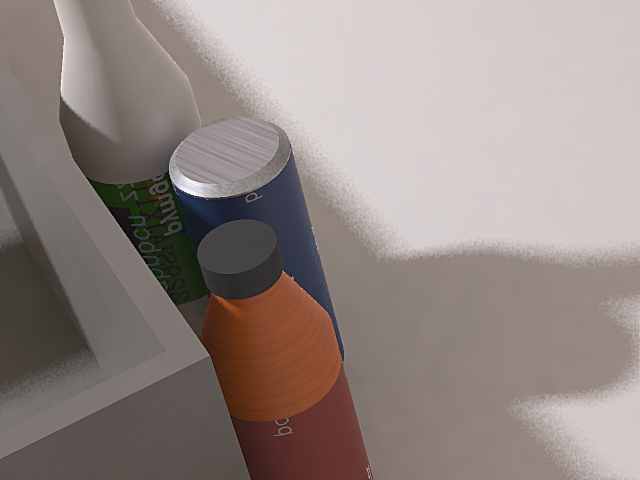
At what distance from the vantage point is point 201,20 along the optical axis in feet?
3.54

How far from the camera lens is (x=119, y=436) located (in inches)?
23.98

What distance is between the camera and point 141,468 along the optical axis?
2.041 feet

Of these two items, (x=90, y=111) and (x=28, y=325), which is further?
(x=28, y=325)

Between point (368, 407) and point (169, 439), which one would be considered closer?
point (169, 439)

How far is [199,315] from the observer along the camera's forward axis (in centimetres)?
83.5

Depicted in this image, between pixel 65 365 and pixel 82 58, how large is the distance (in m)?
0.18

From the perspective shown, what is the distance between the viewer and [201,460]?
2.078 feet

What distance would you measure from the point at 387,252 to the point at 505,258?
6.0 cm

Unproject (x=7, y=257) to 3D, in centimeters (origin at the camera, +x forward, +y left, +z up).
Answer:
(93.9, 16.5, -0.9)

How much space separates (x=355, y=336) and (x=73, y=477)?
26.1cm

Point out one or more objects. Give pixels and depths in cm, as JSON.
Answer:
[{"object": "bottle", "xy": [277, 362], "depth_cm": 66.6}]

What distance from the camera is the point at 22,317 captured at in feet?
2.95

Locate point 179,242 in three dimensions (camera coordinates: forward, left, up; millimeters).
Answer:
(805, 64, -1)

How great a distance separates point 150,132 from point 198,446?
184 millimetres

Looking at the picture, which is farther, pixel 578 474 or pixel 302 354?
pixel 578 474

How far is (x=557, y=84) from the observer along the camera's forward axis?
0.96 metres

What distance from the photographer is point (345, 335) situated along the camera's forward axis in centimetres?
84.9
